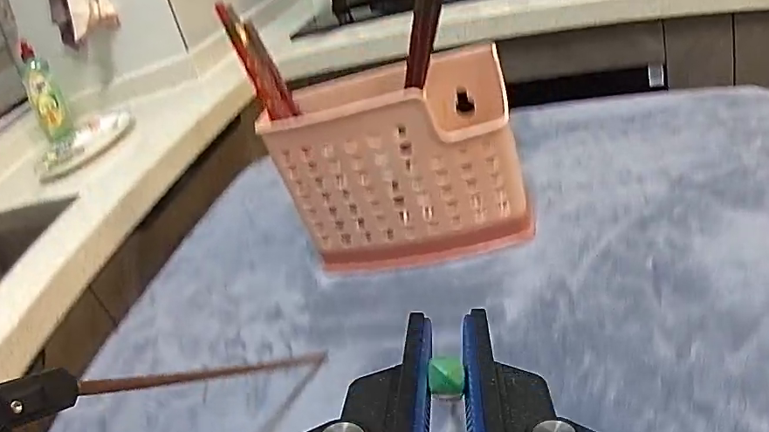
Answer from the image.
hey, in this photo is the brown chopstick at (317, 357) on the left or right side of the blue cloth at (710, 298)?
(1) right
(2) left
2
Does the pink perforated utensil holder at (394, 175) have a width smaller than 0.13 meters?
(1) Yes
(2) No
2
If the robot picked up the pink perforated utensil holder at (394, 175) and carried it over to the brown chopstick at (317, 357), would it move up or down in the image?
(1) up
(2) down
2
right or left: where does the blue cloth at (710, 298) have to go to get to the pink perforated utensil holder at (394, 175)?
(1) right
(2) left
2
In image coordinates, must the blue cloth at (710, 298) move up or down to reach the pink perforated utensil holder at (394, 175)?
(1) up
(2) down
1
